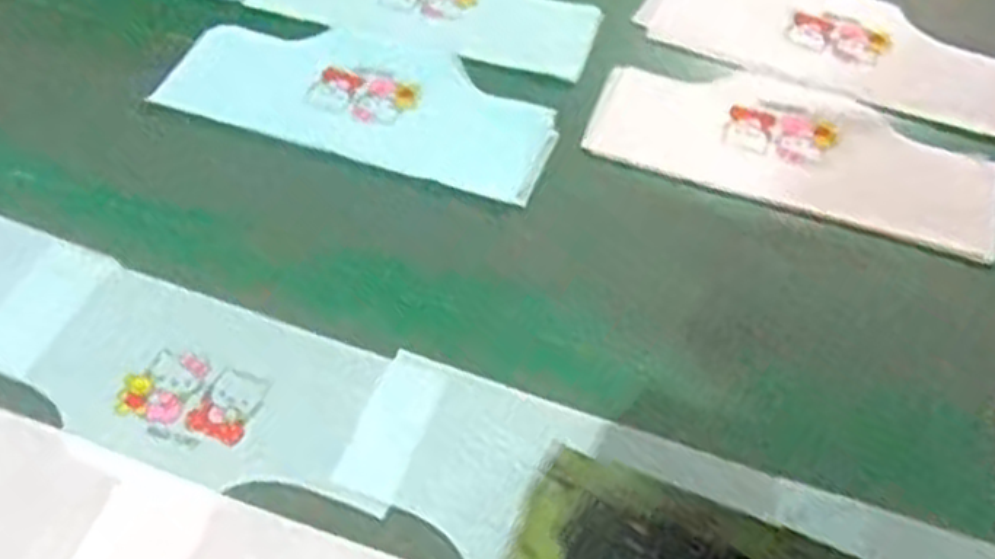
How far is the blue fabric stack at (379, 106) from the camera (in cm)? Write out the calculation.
Edge pixels: (186, 51), (550, 155)
Real size ≈ 29.6 cm
Apparent size = √((550 − 186)² + (155 − 51)²) = 379 px
Focal length ≈ 1120 px
Distance = focal length × real size ÷ apparent size = 1120 × 29.6 ÷ 379 = 87.5 cm
